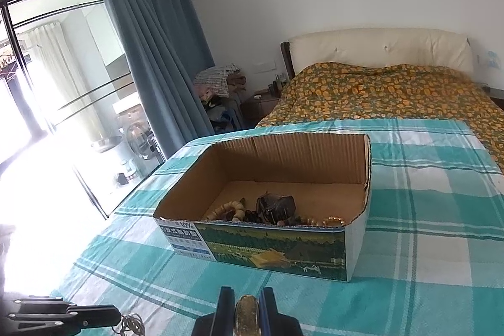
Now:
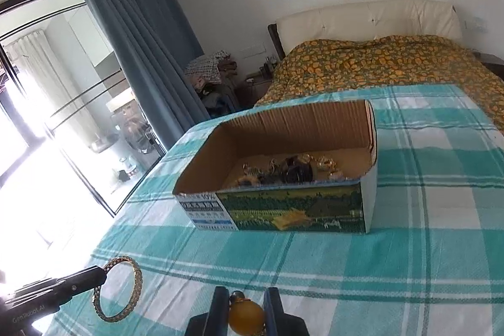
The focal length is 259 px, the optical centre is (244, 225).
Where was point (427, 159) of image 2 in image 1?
[423, 203]
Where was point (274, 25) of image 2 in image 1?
[286, 44]
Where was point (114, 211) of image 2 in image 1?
[107, 214]
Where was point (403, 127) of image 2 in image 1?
[403, 164]
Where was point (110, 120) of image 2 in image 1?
[115, 122]
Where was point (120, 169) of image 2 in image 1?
[120, 171]
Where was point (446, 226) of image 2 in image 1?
[433, 280]
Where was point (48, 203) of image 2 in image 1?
[44, 197]
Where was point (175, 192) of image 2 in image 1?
[155, 215]
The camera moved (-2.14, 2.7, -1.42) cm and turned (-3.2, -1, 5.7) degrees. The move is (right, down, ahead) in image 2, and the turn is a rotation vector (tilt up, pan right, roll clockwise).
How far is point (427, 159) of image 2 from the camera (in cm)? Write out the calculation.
In image 1: (423, 203)
Lens distortion: too large to triangulate
Depth ≈ 32.5 cm
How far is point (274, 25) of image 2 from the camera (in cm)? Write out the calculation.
In image 1: (286, 44)
Lens distortion: too large to triangulate
Depth ≈ 181.5 cm
